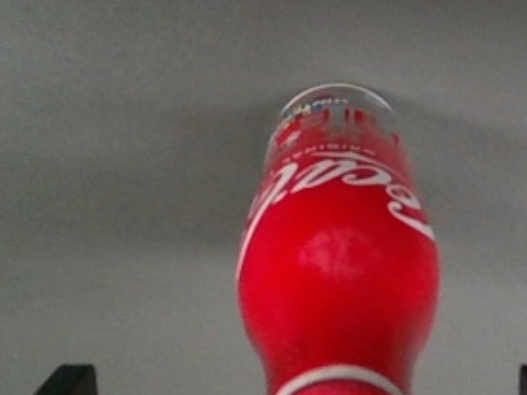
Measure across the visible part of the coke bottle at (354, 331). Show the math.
Physical size ≈ 3.8 cm
Opposite edges: (248, 331), (428, 331)
Apparent size = 428 − 248 = 180 px
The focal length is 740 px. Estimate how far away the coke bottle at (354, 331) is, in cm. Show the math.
Depth = focal length × physical size / apparent size = 740 × 3.8 / 180 = 15.6 cm
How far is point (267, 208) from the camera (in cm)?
17.9
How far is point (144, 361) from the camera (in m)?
0.315
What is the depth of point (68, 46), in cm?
27.5
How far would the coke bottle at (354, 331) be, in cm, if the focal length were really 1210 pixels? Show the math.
Depth = focal length × physical size / apparent size = 1210 × 3.8 / 180 = 25.5 cm
